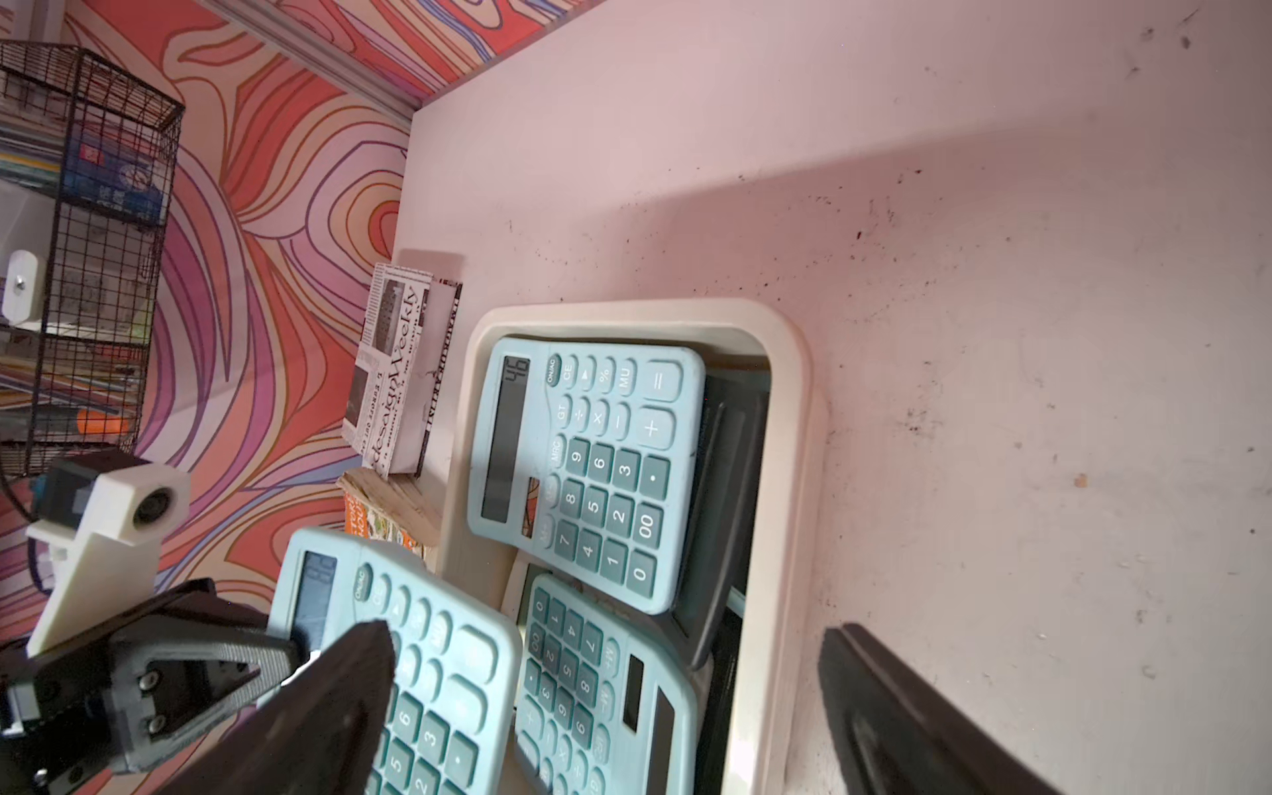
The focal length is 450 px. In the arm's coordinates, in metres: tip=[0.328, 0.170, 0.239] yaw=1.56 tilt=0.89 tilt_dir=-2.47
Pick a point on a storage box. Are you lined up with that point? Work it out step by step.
Storage box: at (791, 482)
Where the gripper would land if it went straight down: (769, 580)
Offset right in the picture ~ 0.011 m
Offset up in the picture ~ 0.034 m
Picture right, in the arm's axes = (cos(yaw), sin(yaw)) = (cos(1.56), sin(1.56)) = (0.011, 1.000)
Picture up, in the arm's axes = (-sin(yaw), cos(yaw)) = (-1.000, 0.011)
Move = offset right * picture right + offset up * picture up = 0.011 * (0.011, 1.000) + 0.034 * (-1.000, 0.011) = (-0.034, 0.011) m
Goal = tip + move = (0.328, 0.170) + (-0.034, 0.011) = (0.294, 0.181) m
Length of the move = sqrt((-0.034)**2 + 0.011**2) = 0.036 m
Lined up (within 0.02 m)? 0.036 >= 0.02, so no
